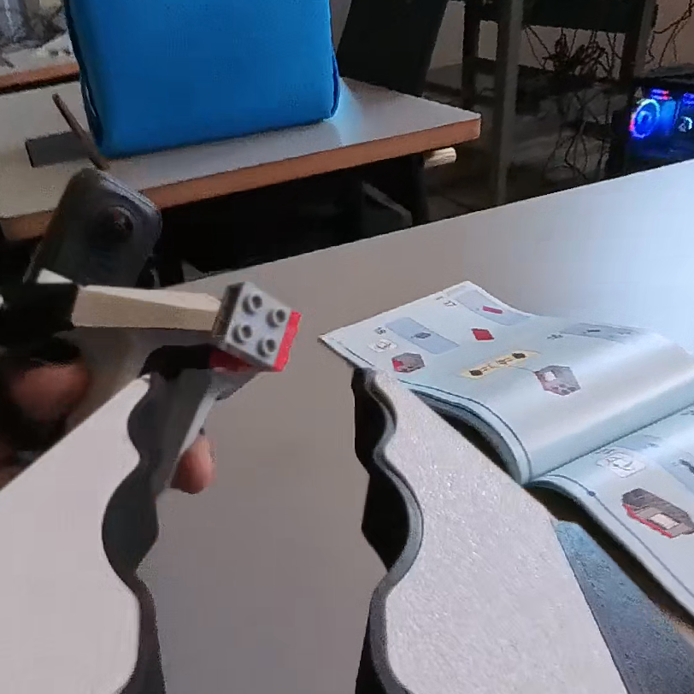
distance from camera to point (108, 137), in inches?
Maybe 44 in.
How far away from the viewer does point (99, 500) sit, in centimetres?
The depth is 9 cm.
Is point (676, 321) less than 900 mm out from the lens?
Yes
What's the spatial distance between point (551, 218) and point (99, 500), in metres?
My estimate is 0.60 m.
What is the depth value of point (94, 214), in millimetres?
About 309 mm from the camera.
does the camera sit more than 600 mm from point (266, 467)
No
